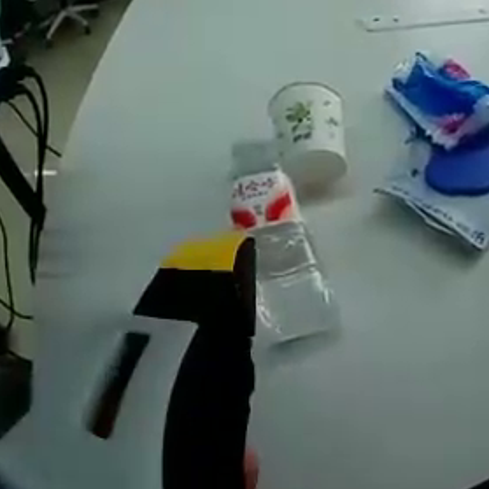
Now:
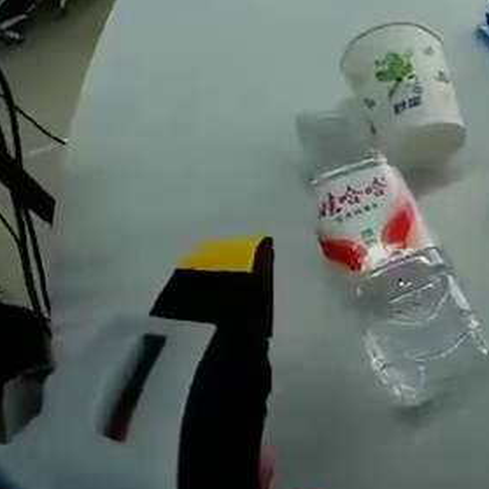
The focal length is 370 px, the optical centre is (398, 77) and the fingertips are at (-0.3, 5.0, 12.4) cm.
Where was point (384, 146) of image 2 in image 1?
[284, 164]
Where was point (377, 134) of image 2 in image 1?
[282, 157]
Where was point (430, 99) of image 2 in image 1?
[318, 134]
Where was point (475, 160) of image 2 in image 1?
[359, 184]
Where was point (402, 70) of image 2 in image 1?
[303, 115]
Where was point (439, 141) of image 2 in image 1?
[322, 165]
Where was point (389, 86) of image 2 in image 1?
[293, 125]
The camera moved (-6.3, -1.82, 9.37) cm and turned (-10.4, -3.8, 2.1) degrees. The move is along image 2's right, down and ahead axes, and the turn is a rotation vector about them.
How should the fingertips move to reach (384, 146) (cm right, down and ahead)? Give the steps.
Same point in image 1: (284, 164)
Lens distortion: too large to triangulate
Estimated depth ~ 20.5 cm
Right of the camera = (x - centre x) * depth / focal length = (384 - 398) * 20.5 / 370 = -0.8 cm
Down from the camera = (y - centre y) * depth / focal length = (146 - 77) * 20.5 / 370 = 3.8 cm
Offset = (right, down, depth) - fingertips = (-0.8, 3.8, 20.5) - (-0.3, 5.0, 12.4) = (-0.5, -1.2, 8.1) cm
Between the fingers? no
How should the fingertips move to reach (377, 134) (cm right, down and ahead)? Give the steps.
Same point in image 1: (282, 157)
Lens distortion: too large to triangulate
Estimated depth ~ 21.1 cm
Right of the camera = (x - centre x) * depth / focal length = (377 - 398) * 21.1 / 370 = -1.2 cm
Down from the camera = (y - centre y) * depth / focal length = (134 - 77) * 21.1 / 370 = 3.3 cm
Offset = (right, down, depth) - fingertips = (-1.2, 3.3, 21.1) - (-0.3, 5.0, 12.4) = (-0.9, -1.7, 8.7) cm
Between the fingers? no
